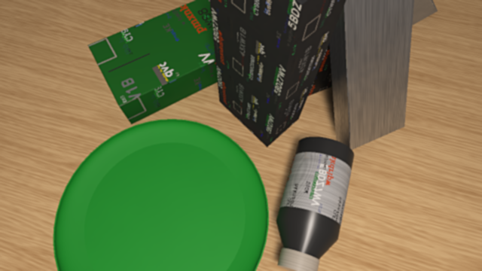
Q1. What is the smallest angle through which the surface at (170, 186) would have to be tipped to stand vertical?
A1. 90°.

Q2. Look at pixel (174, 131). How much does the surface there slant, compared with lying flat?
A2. 23°.

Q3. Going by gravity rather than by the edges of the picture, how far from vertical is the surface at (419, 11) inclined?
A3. 0°.

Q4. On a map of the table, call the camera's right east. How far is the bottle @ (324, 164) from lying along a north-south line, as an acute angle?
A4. 16°.

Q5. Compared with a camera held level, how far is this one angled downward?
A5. 66°.

